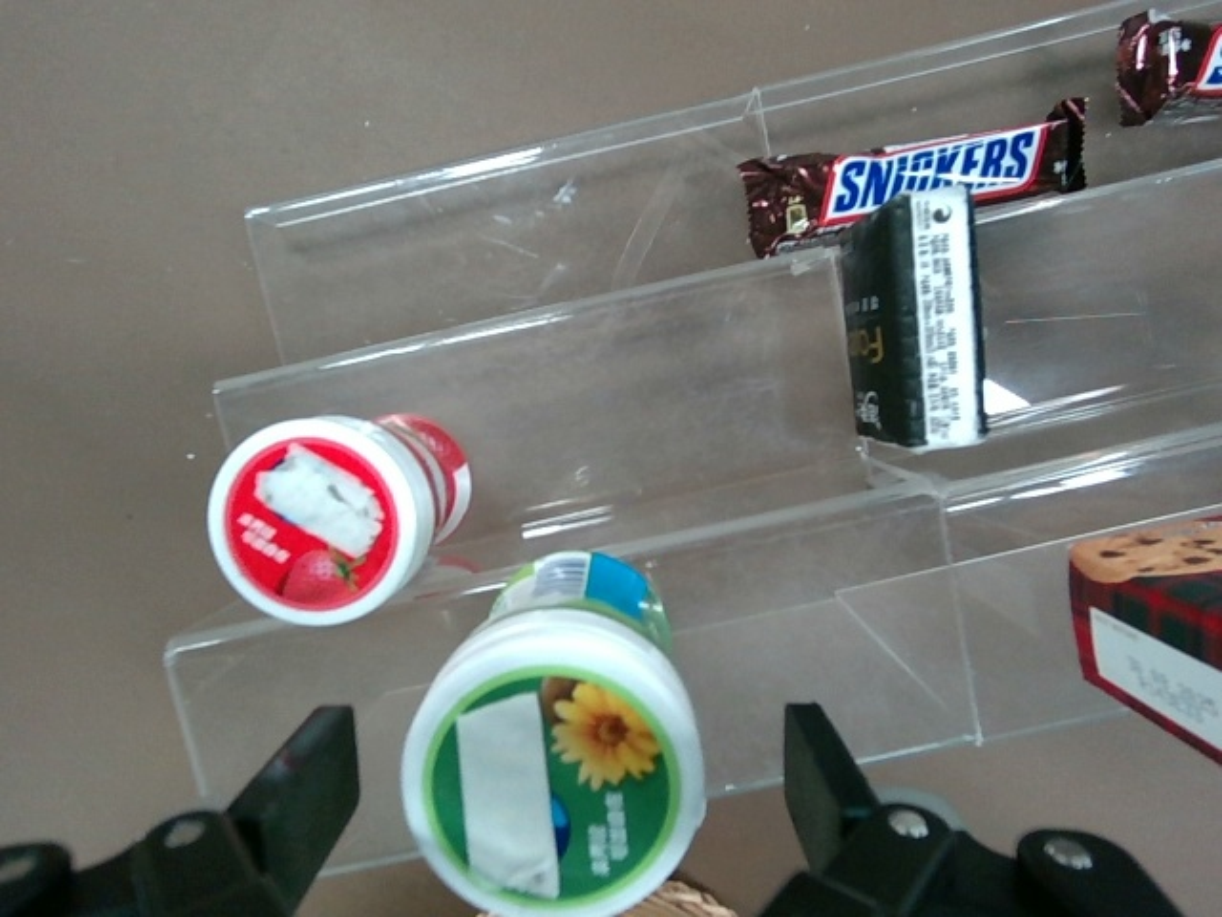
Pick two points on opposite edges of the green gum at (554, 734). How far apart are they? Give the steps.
Actual span ≈ 5.2 cm
Endpoints: (407, 734), (699, 734)
Span in pixels = 699 − 407 = 292 px
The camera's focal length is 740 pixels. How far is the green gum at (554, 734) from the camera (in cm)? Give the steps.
Distance = focal length × actual span ÷ span in pixels = 740 × 5.2 ÷ 292 = 13.2 cm
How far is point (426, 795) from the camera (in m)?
0.129
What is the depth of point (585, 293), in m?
0.352
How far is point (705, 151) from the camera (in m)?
0.347
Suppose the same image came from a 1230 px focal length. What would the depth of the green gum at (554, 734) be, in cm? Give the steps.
Distance = focal length × actual span ÷ span in pixels = 1230 × 5.2 ÷ 292 = 21.9 cm
